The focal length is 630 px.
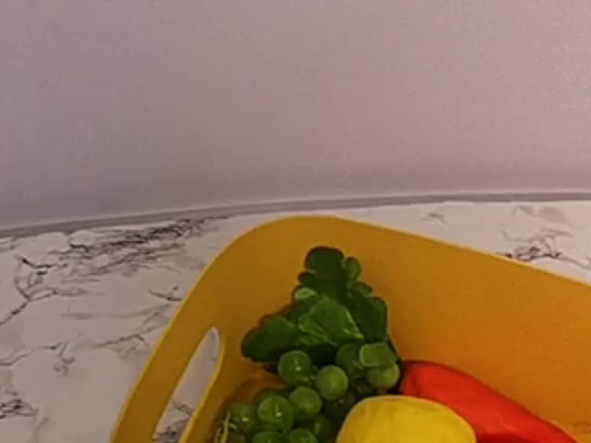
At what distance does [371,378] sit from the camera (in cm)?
32.9

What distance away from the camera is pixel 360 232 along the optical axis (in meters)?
0.324

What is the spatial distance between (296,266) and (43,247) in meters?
0.231

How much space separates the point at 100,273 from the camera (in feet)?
1.461

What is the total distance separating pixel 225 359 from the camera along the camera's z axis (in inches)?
13.03

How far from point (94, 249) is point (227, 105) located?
0.147m

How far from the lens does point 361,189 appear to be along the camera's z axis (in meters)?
0.540

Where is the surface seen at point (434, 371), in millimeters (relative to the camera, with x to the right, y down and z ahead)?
(79, 83, 343)

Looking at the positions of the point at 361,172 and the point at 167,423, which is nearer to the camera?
the point at 167,423

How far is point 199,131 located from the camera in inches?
18.90

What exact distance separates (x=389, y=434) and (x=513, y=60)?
33.3 cm

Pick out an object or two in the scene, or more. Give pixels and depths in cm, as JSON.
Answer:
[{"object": "carrot", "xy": [490, 408], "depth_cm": 32.7}]

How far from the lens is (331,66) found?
0.464 m

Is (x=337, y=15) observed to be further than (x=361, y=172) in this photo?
No

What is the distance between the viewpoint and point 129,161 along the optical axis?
48.5cm

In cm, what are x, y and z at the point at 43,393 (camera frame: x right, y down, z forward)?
(-15.9, 10.5, 36.5)

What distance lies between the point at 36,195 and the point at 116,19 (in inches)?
6.49
